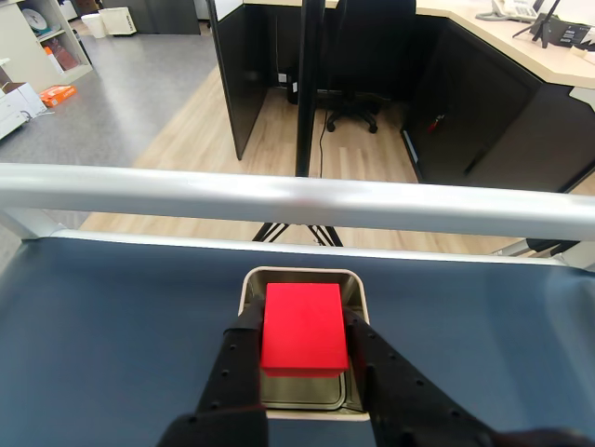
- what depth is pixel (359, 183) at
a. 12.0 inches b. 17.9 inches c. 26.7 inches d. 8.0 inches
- d
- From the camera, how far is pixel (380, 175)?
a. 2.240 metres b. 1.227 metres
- b
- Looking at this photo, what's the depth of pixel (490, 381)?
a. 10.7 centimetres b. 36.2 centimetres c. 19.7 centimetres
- c
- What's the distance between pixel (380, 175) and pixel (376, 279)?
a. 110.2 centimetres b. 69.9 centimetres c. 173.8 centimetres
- a
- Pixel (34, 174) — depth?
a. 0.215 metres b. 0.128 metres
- a
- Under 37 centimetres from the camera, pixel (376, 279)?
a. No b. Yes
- b
